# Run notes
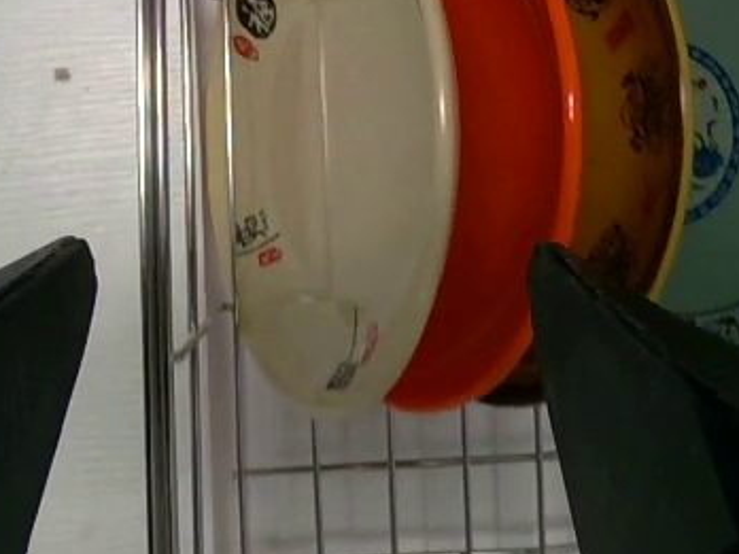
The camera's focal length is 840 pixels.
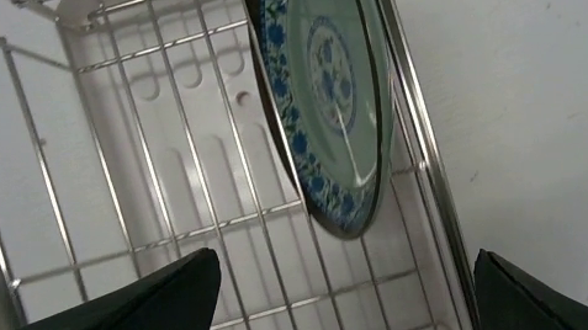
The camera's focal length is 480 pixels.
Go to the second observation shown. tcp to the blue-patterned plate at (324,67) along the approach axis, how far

Roughly 0.111 m.

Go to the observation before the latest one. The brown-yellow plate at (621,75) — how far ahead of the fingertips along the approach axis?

Roughly 0.065 m.

